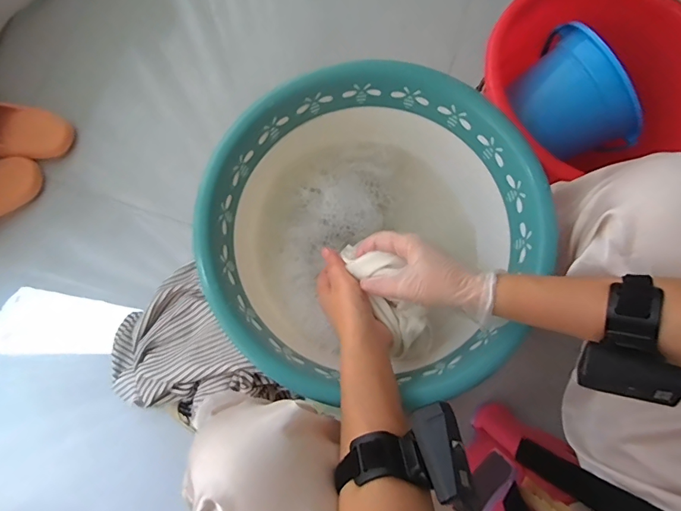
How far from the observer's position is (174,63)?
155.7 cm

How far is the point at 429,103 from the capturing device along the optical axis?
20.31 inches

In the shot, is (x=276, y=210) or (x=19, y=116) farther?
(x=19, y=116)

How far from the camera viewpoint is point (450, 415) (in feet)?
1.160

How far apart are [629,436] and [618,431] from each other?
13 millimetres

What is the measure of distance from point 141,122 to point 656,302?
1.553 m

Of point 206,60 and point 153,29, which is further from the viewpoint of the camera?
point 206,60

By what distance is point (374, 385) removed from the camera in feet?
1.298

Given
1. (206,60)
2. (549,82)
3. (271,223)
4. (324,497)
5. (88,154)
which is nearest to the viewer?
(324,497)

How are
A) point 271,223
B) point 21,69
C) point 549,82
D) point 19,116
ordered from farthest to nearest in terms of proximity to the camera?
point 21,69, point 19,116, point 549,82, point 271,223

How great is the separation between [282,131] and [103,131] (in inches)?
43.42

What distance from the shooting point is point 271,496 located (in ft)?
1.063

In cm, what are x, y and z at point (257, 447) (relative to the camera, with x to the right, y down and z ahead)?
(-6.3, 14.7, 33.9)

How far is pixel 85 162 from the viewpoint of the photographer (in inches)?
51.99

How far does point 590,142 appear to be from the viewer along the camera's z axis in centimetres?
70.5

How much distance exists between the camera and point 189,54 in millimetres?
1600

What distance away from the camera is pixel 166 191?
1.617 metres

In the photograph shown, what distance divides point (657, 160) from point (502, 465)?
447 millimetres

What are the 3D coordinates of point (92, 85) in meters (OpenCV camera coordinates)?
(-0.722, -0.497, 1.292)

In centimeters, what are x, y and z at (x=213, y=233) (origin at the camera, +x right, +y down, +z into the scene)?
(-13.5, -2.3, 46.9)

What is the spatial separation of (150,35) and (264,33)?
25.86 inches

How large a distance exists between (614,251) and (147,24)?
58.47 inches

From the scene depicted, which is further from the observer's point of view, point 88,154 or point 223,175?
point 88,154
